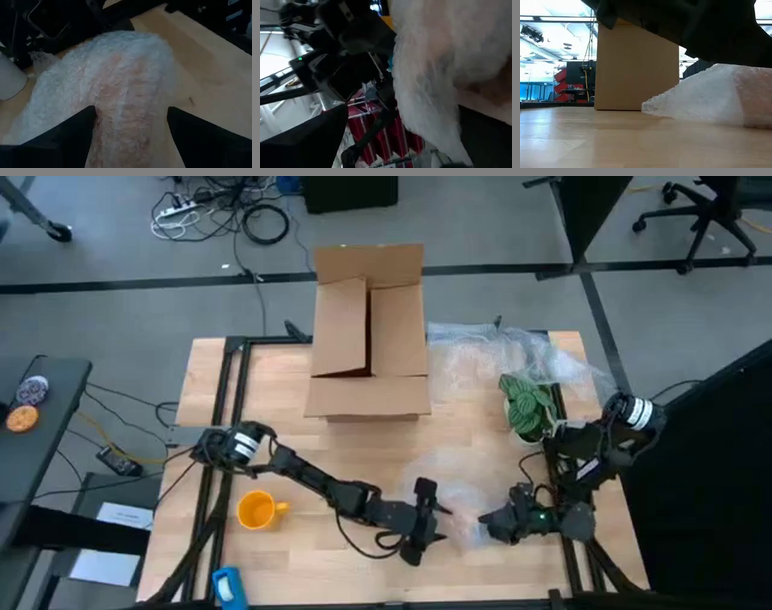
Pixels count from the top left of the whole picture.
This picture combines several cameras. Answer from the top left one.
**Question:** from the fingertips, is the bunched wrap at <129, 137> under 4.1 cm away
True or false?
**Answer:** true

